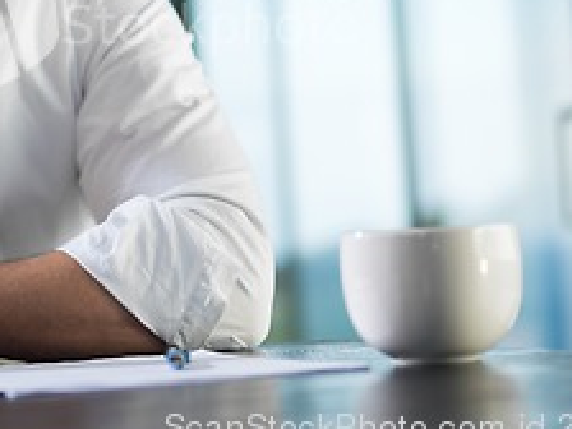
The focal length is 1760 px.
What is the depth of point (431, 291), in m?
1.136
